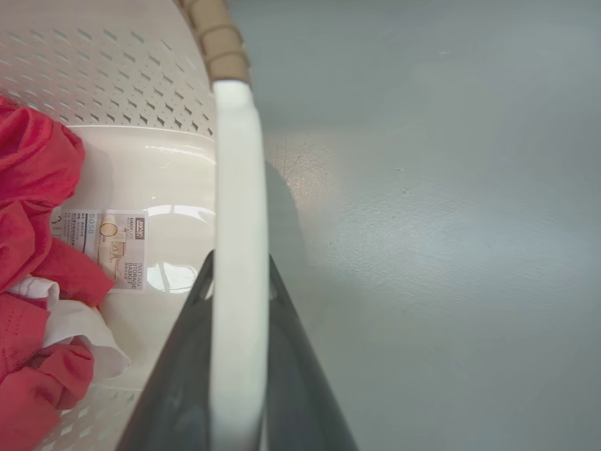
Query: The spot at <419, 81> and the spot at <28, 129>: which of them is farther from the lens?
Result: The spot at <419, 81>
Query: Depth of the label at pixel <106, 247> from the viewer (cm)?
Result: 20.8 cm
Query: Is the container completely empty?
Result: No
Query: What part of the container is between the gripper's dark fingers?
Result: Its white rim
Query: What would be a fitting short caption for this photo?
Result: Gripper at the rim of a laundry basket
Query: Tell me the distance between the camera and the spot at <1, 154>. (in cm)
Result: 15.1 cm
